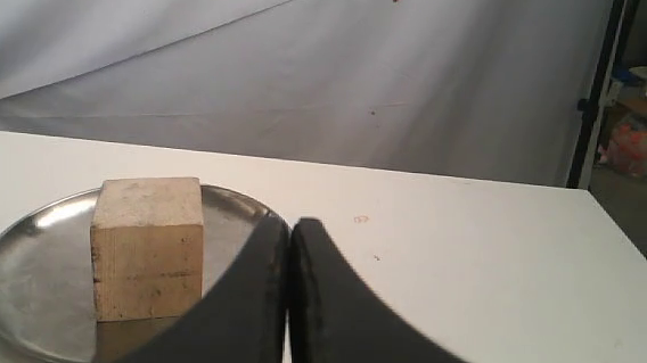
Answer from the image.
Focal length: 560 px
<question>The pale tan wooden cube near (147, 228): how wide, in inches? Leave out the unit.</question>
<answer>3.1</answer>
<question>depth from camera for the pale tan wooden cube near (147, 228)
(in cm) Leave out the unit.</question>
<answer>40.0</answer>
